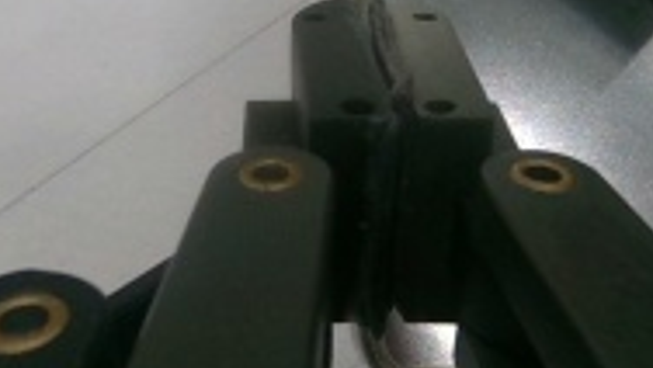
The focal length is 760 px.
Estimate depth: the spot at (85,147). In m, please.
0.210 metres
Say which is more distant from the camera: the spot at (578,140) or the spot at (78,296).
the spot at (578,140)
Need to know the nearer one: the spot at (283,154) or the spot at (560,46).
the spot at (283,154)
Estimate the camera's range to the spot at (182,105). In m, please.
0.220 metres
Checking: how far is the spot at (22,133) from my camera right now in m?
0.210 metres
